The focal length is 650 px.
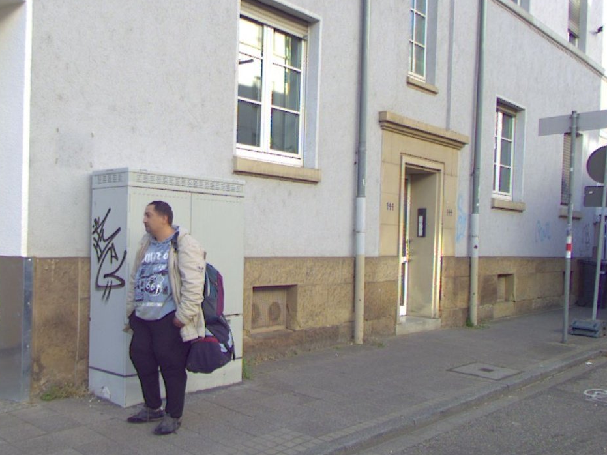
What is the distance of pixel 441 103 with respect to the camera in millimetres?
10676

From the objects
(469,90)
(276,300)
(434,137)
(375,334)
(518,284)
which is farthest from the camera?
(518,284)

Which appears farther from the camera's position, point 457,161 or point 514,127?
point 514,127

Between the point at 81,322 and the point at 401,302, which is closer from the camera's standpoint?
the point at 81,322

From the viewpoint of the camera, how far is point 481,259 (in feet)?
37.7

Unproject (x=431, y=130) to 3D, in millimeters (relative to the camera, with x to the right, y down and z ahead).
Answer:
(1821, -1362, 10051)

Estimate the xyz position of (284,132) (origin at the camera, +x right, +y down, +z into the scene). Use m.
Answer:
(-0.26, -1.16, 8.41)

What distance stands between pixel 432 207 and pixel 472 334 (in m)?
1.97

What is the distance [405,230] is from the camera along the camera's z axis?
35.6 ft

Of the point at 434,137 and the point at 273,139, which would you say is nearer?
the point at 273,139

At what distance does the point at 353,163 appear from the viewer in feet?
28.0

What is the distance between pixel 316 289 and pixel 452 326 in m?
3.46

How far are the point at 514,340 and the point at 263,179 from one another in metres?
4.54

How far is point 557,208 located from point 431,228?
5.46 metres

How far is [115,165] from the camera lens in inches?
216

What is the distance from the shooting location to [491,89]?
470 inches

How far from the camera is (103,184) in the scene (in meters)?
5.17

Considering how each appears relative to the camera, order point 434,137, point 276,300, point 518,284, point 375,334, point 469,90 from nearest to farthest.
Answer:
point 276,300 < point 375,334 < point 434,137 < point 469,90 < point 518,284

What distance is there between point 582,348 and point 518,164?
4968mm

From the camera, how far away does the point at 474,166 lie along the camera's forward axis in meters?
11.5

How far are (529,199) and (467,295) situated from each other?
3125mm

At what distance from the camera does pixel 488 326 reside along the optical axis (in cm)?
1074

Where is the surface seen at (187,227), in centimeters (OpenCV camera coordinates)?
(-81, 0, 448)
